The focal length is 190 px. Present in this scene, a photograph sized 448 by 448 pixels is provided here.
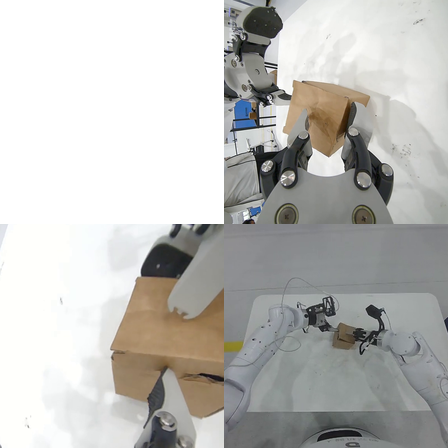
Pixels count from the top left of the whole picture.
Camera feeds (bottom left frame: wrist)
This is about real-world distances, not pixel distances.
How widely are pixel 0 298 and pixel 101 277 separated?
0.171 meters

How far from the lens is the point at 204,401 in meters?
0.142

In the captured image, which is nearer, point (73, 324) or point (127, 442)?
point (127, 442)

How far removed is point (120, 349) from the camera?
4.91 inches

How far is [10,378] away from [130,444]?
6.87 inches

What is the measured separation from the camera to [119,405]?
0.677 ft

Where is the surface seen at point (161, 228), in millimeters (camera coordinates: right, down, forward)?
(64, -143, 286)

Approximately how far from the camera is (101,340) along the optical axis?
23.8 centimetres

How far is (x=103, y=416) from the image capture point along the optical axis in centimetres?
20.4

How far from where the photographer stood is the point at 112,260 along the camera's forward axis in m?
0.279

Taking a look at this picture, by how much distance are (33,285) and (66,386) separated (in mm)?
172

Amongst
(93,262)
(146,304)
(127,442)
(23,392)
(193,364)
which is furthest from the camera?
(93,262)

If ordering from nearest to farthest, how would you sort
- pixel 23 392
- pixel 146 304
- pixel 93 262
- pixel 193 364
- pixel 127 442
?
1. pixel 193 364
2. pixel 146 304
3. pixel 127 442
4. pixel 23 392
5. pixel 93 262

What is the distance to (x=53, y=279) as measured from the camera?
0.283m

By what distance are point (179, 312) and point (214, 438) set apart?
13.5 cm

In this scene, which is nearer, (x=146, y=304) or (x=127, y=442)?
(x=146, y=304)

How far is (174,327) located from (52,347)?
0.536 feet

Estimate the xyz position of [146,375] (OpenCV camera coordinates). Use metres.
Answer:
(0.024, 0.027, 0.135)

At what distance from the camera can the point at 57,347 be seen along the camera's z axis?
0.241m

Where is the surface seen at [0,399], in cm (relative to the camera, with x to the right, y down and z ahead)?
(-15.1, 8.6, 22.2)

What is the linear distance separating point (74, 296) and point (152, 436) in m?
0.223

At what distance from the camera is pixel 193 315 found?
0.128 m
